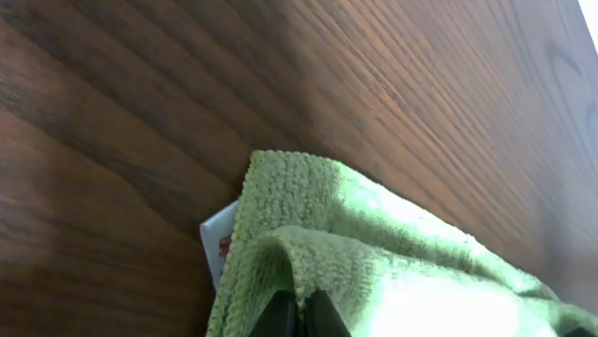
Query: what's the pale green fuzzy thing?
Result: A folded cloth or towel
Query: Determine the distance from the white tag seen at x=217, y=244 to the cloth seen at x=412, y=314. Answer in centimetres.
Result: 8.2
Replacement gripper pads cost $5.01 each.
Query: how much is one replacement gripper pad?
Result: One replacement gripper pad costs $5.01.
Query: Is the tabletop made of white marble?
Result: No, the surface is brown with a wood grain.
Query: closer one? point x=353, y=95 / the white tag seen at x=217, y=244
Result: white tag seen at x=217, y=244
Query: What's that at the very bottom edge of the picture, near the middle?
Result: Those are the dark tips of the gripper.
